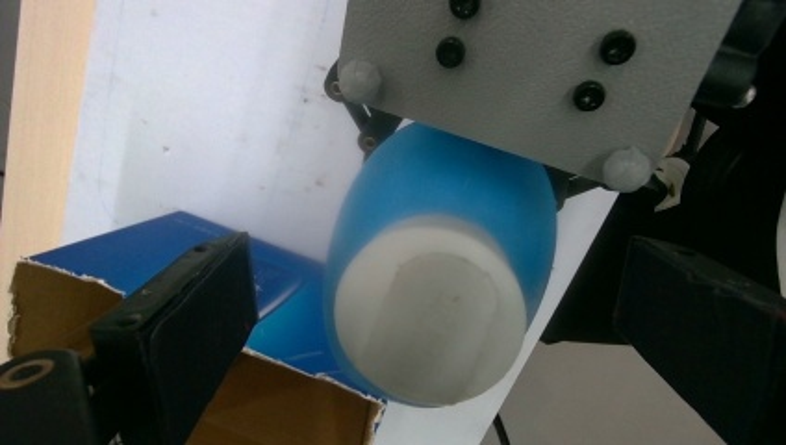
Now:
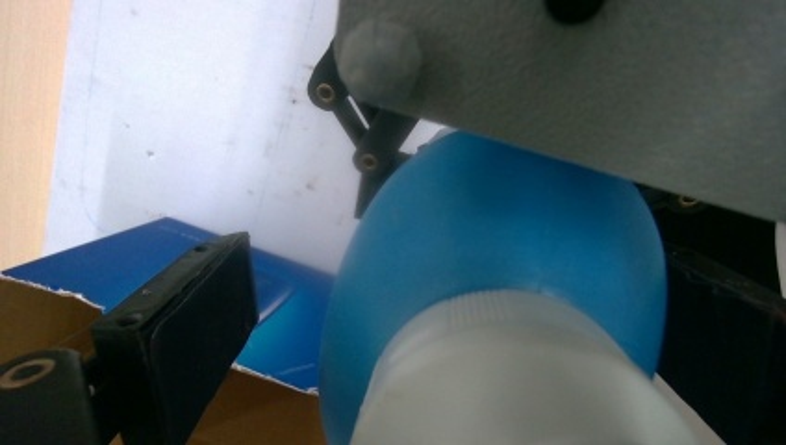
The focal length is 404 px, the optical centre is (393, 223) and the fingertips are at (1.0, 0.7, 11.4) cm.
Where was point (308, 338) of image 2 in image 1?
[317, 327]
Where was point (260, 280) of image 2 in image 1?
[269, 274]
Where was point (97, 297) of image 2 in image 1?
[117, 283]
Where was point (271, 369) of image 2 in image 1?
[282, 355]
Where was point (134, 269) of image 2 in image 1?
[149, 259]
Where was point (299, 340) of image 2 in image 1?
[308, 328]
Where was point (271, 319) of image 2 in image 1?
[282, 308]
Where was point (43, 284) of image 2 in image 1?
[68, 269]
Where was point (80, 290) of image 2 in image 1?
[102, 275]
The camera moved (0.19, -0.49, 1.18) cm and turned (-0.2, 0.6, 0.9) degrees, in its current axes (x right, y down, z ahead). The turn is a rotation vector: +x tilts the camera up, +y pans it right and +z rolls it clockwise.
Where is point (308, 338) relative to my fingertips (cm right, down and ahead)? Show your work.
Same point in image 1: (317, 327)
Lens distortion: small
Corrected for the turn = (317, 327) rotated by (0.2, -0.6, -0.9) degrees = (314, 327)
Shift in y = 327 − 338 = -11 px
Pixels from centre = 327 − 223 = 104 px
Depth = (focal length × move down − pixels from centre × move ahead) / shift = (404 × (-0.49) − 104 × 1.18) / (-11) = (-197.96 − 122.72) / (-11) = -320.68 / (-11) = 29.2 cm
Right of the camera = (x − centre x) × depth / focal length = (308 − 393) × 29.2 / 404 = -6.1 cm
Down from the camera = (y − centre y) × depth / focal length = (338 − 223) × 29.2 / 404 = 8.3 cm
From the fingertips = (right, down, depth) − fingertips = (-6.1, 8.3, 29.2) − (1.0, 0.7, 11.4) = (-7.1, 7.6, 17.8) cm
Between the fingers? no
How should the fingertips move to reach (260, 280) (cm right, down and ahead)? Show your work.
Same point in image 1: (269, 274)
Lens distortion: small
Corrected for the turn = (269, 274) rotated by (0.2, -0.6, -0.9) degrees = (265, 275)
Shift in x = 265 − 260 = 5 px, too small to triangulate
Depth by eye ≈ 33.7 cm
Right of the camera = (x − centre x) × depth / focal length = (260 − 393) × 33.7 / 404 = -11.1 cm
Down from the camera = (y − centre y) × depth / focal length = (280 − 223) × 33.7 / 404 = 4.8 cm
From the fingertips = (right, down, depth) − fingertips = (-11.1, 4.8, 33.7) − (1.0, 0.7, 11.4) = (-12.1, 4.1, 22.3) cm
Between the fingers? no
